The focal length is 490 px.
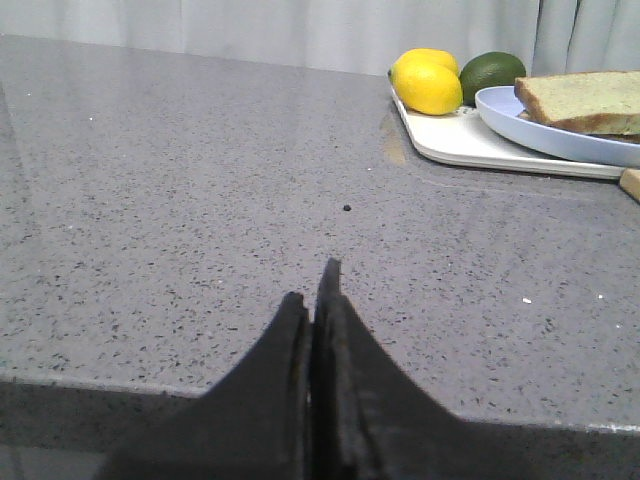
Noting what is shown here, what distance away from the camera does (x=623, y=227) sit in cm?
34.7

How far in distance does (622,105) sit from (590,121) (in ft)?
0.13

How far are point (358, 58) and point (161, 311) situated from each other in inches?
23.91

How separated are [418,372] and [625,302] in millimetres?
137

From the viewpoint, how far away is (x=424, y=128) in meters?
0.51

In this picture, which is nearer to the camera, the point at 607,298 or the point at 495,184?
the point at 607,298

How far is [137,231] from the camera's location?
0.923ft

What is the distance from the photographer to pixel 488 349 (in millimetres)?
220

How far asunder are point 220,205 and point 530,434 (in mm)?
215

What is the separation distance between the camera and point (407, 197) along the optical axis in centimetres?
35.5

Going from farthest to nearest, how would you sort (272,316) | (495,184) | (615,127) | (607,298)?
(615,127) → (495,184) → (607,298) → (272,316)

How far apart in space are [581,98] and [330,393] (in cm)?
47.7

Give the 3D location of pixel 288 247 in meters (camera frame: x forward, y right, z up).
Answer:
(0.280, -0.019, -0.017)

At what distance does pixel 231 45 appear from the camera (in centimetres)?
73.0

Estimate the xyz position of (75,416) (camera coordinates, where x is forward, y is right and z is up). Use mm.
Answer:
(185, -92, -74)

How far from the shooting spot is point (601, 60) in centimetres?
73.7

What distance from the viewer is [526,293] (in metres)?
0.26

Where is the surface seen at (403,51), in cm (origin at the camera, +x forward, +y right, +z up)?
(73.9, 12.4, 25.0)

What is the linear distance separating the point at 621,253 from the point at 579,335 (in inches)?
4.17

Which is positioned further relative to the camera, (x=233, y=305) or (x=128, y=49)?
(x=128, y=49)

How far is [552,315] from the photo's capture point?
0.811 ft

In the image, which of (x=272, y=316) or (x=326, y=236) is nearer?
(x=272, y=316)

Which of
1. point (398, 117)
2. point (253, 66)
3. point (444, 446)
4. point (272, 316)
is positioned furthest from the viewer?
point (253, 66)
